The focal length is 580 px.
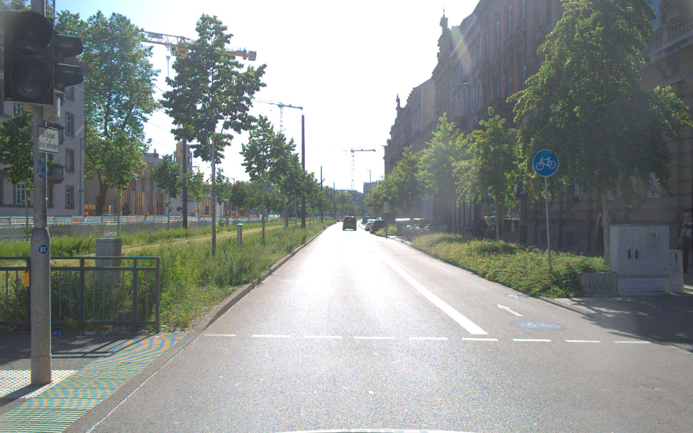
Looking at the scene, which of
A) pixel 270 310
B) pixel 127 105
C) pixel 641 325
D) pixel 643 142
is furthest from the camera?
pixel 127 105

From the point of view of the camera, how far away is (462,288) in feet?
45.8

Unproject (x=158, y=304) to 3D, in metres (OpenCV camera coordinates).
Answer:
(-2.84, 1.28, 8.55)

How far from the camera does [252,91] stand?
49.5 ft

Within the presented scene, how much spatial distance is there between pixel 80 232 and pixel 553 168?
81.0 feet

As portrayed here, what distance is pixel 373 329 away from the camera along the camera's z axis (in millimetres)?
8363

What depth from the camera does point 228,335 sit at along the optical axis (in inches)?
304

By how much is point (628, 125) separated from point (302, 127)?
38.4m

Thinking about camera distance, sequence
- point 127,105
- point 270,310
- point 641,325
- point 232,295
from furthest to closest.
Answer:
point 127,105 > point 232,295 > point 270,310 > point 641,325

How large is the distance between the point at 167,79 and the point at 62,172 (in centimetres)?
4342

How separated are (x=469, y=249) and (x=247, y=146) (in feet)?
33.6

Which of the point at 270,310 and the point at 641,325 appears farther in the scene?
the point at 270,310

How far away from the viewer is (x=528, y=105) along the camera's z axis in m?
15.0

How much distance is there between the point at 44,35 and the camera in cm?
485

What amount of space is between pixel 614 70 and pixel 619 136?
5.01 feet

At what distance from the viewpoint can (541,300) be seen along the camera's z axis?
39.5 ft

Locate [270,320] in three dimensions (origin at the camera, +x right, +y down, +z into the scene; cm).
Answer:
(-126, 157, 897)

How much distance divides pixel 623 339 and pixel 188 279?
7588mm

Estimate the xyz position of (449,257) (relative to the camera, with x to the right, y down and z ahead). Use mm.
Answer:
(3902, 1723, 23428)

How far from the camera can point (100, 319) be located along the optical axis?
796 cm

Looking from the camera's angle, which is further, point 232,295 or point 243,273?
point 243,273

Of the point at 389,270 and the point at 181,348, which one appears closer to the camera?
the point at 181,348

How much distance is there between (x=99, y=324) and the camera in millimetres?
7635
